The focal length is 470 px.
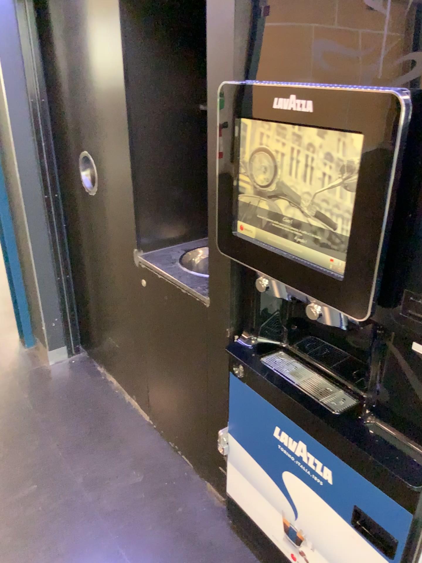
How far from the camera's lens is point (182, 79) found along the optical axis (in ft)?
5.78

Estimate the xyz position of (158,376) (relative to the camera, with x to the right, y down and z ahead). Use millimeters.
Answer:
(-225, 436, 2031)

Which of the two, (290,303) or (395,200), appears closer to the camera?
(395,200)

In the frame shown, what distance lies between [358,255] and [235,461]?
1004 millimetres

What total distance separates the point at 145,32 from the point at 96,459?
5.54ft

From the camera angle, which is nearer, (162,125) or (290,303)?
(290,303)

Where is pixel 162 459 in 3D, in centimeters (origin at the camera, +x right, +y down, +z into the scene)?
(-20, 79, 201)

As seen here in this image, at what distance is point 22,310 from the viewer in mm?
2789

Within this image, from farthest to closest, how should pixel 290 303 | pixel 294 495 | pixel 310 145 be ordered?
pixel 294 495
pixel 290 303
pixel 310 145

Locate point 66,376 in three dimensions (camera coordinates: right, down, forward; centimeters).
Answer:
(-78, 55, 254)

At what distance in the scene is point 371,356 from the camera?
3.42ft

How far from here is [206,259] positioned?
1.63 metres

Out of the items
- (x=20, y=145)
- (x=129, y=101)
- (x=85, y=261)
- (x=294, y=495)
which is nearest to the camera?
(x=294, y=495)

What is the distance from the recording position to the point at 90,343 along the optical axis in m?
2.69

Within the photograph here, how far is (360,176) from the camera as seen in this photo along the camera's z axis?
836mm

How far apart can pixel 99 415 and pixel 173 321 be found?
0.78m

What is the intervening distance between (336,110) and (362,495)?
87 cm

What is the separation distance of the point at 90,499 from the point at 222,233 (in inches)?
48.4

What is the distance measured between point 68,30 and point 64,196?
2.54 feet

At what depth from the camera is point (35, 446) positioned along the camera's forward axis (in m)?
2.08

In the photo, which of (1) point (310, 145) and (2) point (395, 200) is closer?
(2) point (395, 200)

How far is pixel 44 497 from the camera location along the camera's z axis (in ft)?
6.04

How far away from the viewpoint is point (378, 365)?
1.03m
